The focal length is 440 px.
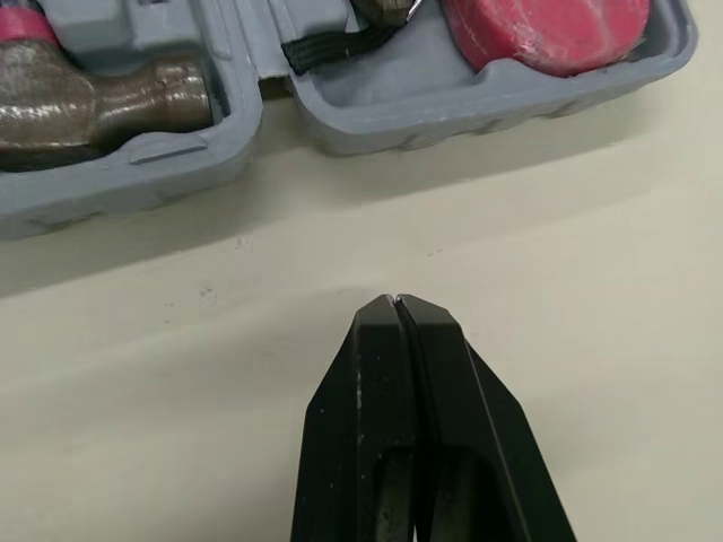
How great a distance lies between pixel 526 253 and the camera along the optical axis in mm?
126

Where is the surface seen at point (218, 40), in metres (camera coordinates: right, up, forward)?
(-0.032, 0.053, 0.099)

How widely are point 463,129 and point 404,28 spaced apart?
3.4 centimetres

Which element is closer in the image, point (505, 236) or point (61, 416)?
point (61, 416)

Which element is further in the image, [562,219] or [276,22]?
[562,219]

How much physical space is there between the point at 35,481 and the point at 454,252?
11.2 centimetres

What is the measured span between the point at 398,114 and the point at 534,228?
0.055m

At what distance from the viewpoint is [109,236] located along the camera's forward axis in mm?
105

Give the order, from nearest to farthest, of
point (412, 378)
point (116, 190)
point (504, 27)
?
1. point (412, 378)
2. point (116, 190)
3. point (504, 27)

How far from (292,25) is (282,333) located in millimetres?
74

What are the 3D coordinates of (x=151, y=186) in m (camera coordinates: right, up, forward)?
(-0.044, 0.018, 0.093)

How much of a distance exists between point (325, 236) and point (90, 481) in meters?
0.078

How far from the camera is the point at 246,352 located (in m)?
0.108

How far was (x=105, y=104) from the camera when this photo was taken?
0.308 ft

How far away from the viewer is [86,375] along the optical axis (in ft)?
0.328

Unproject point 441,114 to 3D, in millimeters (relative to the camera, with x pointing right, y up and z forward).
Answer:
(19, 38, 104)

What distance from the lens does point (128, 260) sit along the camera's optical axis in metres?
0.105

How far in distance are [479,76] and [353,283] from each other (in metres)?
0.064

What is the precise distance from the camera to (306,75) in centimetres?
9.9

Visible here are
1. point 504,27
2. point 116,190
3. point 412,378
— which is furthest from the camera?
point 504,27

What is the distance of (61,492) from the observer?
0.096 m

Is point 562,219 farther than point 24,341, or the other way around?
point 562,219

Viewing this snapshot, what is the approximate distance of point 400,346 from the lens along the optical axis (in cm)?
7.3
